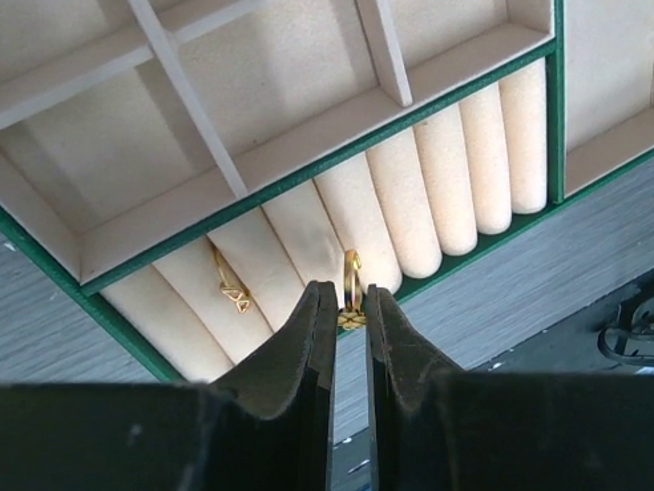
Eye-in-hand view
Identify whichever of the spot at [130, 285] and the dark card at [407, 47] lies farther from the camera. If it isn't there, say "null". null
Tell me how far into the scene the spot at [164, 73] sits, measured from the camera. [mm] Number only. 130
Figure out the depth difference between the green tray at [626, 56] and the closer spot at [431, 136]
[mm] Number only. If it isn't there, say "null". 31
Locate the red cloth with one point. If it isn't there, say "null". null
